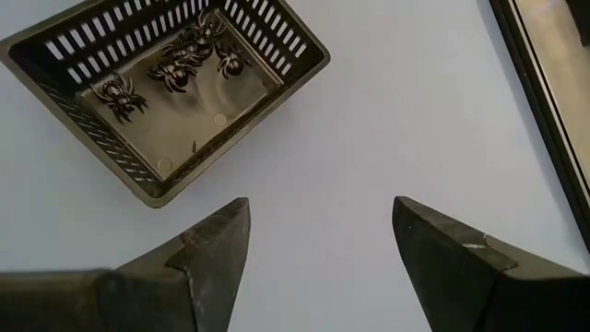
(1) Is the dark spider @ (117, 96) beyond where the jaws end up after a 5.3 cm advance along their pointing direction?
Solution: yes
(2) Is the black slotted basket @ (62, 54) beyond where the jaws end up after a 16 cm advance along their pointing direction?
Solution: no
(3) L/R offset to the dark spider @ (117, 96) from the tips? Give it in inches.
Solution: 5.2 in to the left
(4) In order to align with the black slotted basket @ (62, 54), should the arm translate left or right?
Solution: left
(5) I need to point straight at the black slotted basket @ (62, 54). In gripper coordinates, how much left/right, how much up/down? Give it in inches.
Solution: 5.7 in to the left; 2.2 in up
